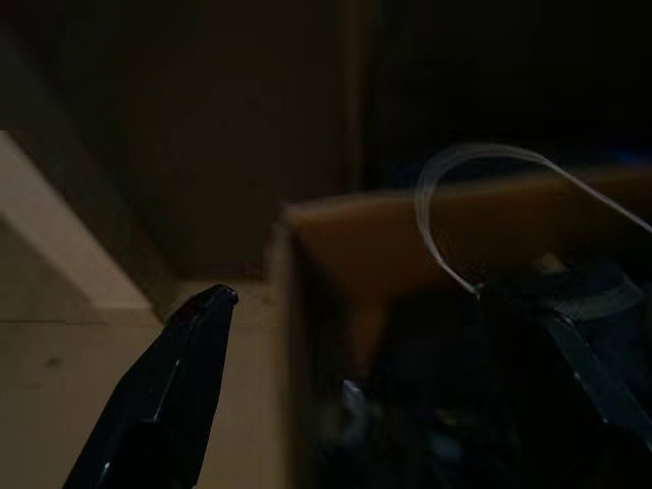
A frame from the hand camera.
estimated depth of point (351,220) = 0.37 metres
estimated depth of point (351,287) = 0.45 metres
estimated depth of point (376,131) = 0.42 metres
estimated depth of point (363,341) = 0.46 metres
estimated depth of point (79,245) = 0.77 metres
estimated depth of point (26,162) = 0.62 metres
